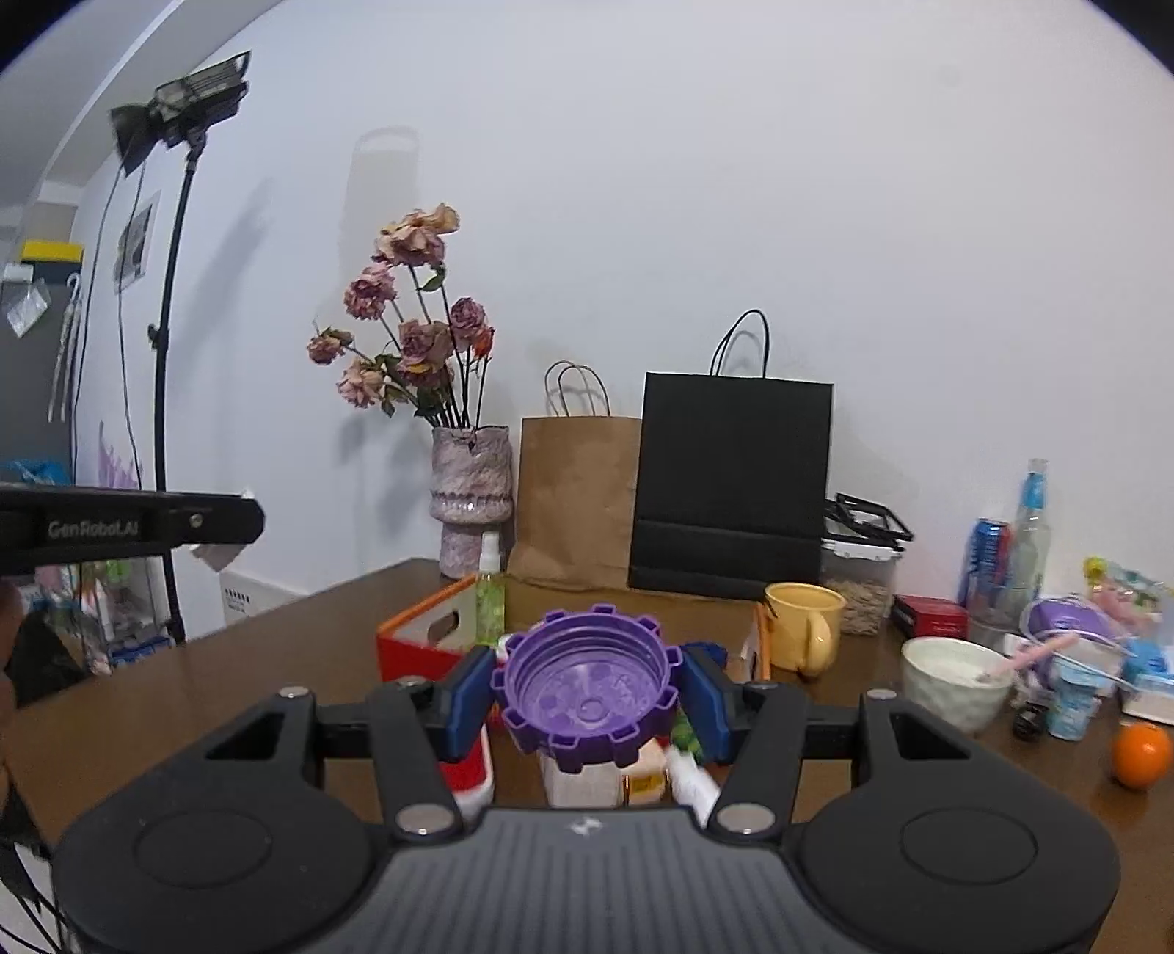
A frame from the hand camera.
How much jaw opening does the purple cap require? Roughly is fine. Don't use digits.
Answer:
Four centimetres.
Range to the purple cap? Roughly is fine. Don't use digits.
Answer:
Fourteen centimetres.
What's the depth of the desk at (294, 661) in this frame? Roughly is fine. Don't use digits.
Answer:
Fifty-two centimetres.
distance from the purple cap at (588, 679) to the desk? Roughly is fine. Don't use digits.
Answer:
Fifty-one centimetres.
